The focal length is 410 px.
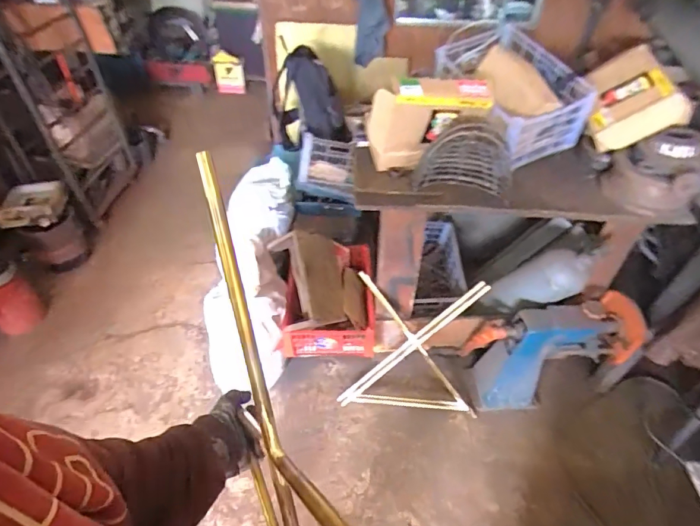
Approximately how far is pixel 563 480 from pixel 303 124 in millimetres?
1494

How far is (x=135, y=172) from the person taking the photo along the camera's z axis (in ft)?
6.059

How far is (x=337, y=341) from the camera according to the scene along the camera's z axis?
4.447 ft

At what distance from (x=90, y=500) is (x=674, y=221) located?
4.169 ft

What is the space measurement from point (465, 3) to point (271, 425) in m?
1.772

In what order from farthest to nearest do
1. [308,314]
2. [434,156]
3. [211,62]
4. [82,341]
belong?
[211,62] > [82,341] > [308,314] > [434,156]

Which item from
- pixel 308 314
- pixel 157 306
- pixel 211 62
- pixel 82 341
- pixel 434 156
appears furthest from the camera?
pixel 211 62

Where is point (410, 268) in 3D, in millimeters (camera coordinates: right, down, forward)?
(187, 17, 1266)

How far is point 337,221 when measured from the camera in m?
1.561

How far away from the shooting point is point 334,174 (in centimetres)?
149.5

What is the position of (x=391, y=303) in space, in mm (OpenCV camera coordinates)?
(136, 132, 1340)

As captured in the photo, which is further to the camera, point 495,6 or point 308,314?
point 495,6

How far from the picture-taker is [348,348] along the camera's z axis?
137.9cm

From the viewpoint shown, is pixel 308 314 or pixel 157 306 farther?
pixel 157 306

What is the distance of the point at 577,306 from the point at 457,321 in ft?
1.212

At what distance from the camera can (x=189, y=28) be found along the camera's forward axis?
2.254 metres

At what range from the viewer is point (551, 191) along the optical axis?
1.162 metres

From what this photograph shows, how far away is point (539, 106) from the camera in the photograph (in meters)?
1.021

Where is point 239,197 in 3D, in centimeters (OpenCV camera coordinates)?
(-40.6, -24.0, 151.2)

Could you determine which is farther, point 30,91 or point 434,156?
point 30,91

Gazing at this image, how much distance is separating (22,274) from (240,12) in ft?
4.838

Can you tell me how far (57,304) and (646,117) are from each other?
77.49 inches

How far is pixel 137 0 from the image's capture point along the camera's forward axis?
7.566 ft
